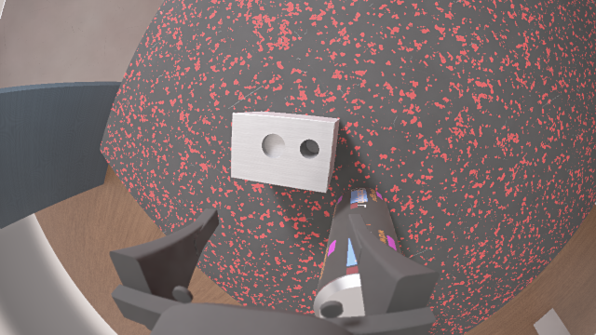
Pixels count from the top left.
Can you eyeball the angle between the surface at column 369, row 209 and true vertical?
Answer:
0 degrees
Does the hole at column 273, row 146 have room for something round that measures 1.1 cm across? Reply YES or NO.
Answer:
YES
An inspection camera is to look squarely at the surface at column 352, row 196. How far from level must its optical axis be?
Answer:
0 degrees
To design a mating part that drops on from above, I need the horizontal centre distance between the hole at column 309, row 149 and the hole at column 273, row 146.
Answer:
2.6 cm
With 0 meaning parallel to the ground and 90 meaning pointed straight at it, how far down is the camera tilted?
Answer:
71 degrees
